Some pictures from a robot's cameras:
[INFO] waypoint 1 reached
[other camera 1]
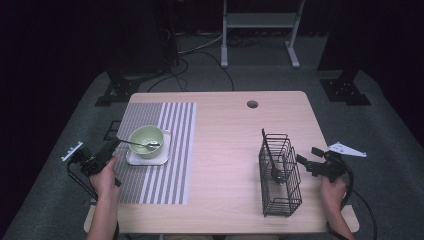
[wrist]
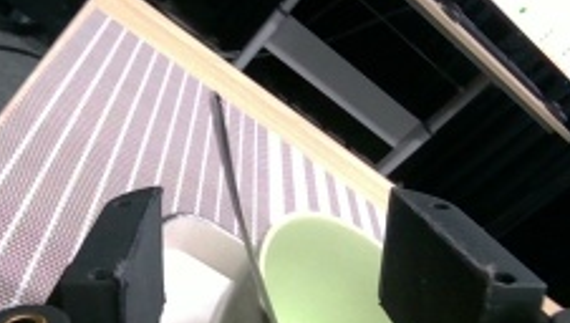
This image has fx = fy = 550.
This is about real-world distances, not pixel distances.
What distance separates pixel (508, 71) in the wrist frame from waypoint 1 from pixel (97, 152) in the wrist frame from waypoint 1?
5.9 feet.
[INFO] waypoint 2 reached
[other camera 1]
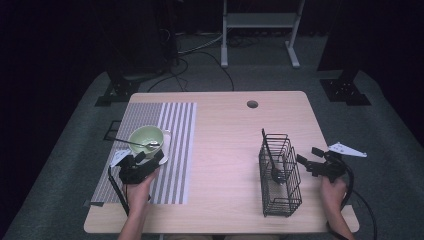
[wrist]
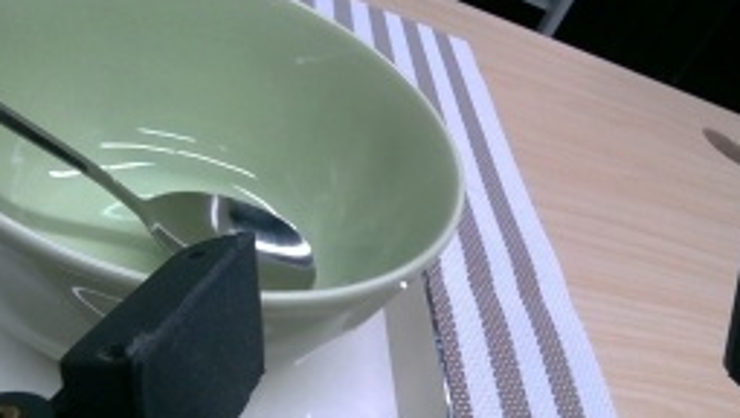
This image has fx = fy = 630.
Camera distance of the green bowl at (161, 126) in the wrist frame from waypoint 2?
0.6 feet.
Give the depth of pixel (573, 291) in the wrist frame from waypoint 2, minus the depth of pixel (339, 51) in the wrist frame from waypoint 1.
-6.8 feet.
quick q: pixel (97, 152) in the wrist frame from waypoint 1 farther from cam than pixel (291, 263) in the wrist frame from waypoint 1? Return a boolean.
True
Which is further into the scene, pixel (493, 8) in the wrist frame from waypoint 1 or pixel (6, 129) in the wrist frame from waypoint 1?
Pixel (493, 8) in the wrist frame from waypoint 1.
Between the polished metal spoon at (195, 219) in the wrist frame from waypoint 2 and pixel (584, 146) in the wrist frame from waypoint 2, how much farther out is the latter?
0.7 feet.
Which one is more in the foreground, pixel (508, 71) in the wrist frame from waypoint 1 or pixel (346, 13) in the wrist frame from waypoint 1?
Pixel (508, 71) in the wrist frame from waypoint 1.
